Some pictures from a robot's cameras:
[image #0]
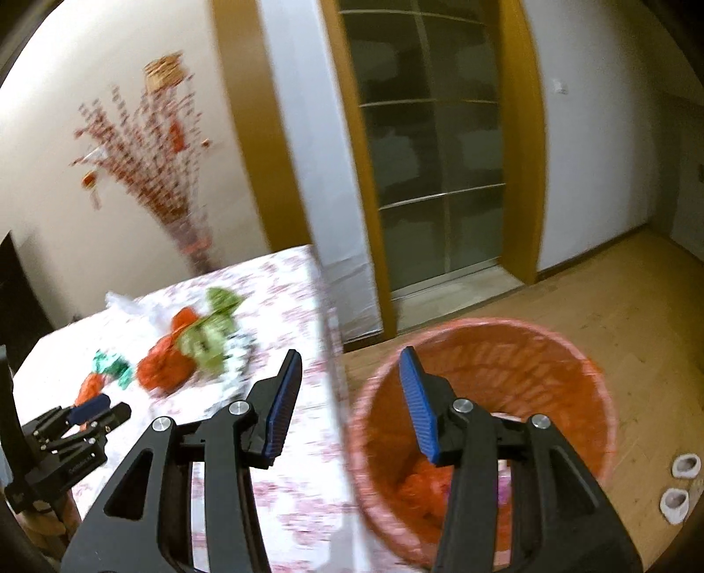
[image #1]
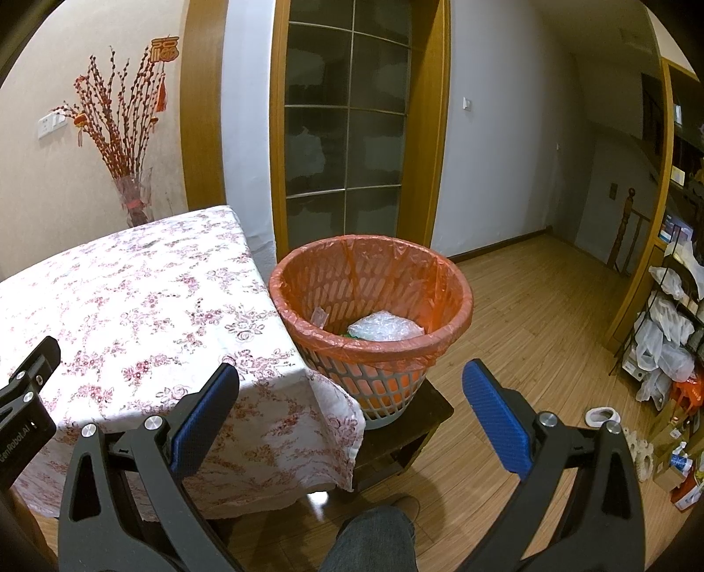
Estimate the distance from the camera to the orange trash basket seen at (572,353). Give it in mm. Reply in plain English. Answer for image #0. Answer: 228 millimetres, roughly.
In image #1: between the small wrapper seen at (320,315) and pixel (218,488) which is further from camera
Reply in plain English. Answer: I think the small wrapper seen at (320,315).
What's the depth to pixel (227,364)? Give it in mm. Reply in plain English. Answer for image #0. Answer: About 291 millimetres.
